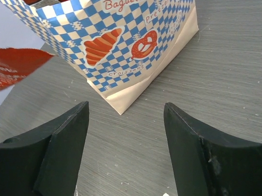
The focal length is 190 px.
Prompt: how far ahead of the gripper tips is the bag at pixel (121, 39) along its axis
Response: It's 13.1 cm.

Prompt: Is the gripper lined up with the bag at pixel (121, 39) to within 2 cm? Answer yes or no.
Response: no

